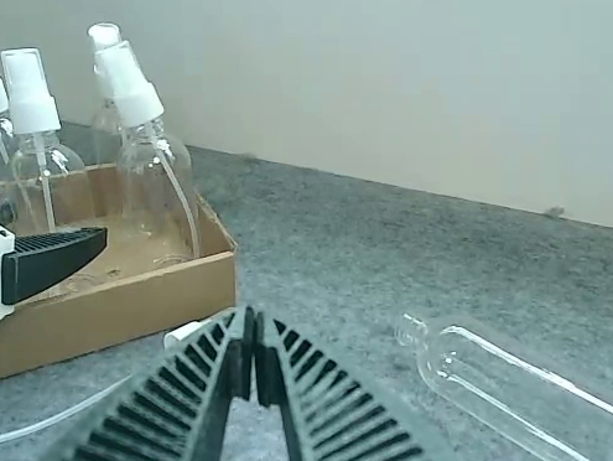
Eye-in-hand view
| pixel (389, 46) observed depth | 42.6 centimeters |
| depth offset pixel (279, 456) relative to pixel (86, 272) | -10.8 centimeters |
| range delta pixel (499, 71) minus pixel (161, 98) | -12.6 centimeters |
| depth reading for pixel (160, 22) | 49.2 centimeters |
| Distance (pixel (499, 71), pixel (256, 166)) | 22.0 centimeters |
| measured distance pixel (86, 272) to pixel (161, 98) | 23.0 centimeters |
